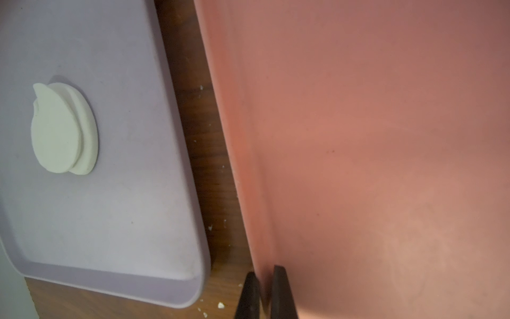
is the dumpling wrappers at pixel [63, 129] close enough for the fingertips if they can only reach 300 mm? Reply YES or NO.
YES
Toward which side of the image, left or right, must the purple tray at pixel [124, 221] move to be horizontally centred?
right
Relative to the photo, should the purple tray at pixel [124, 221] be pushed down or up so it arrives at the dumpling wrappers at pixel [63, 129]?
up
